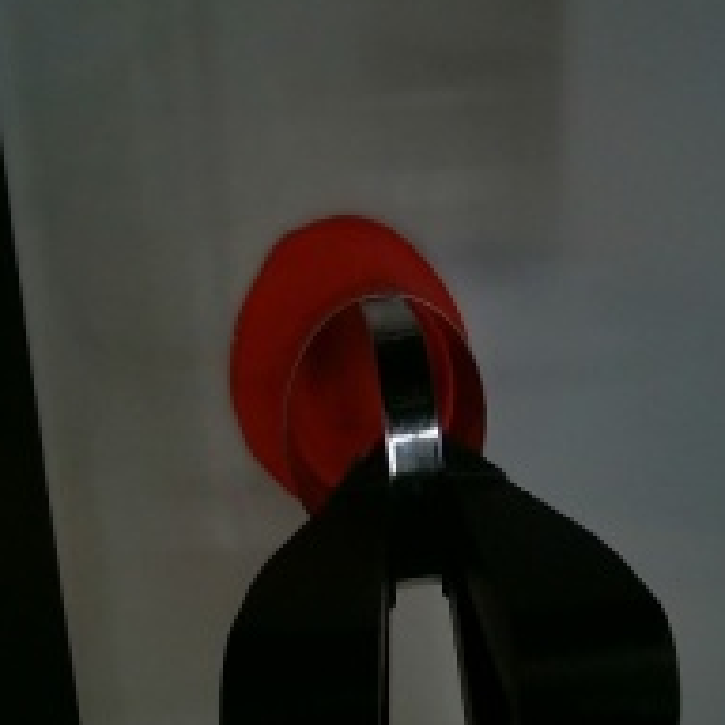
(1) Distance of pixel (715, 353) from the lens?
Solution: about 0.211 meters
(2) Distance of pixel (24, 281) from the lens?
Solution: about 0.208 meters
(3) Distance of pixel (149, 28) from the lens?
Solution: about 0.198 meters
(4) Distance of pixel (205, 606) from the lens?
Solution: about 0.220 meters
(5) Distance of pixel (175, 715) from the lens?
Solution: about 0.225 meters
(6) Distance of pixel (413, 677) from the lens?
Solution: about 0.223 meters
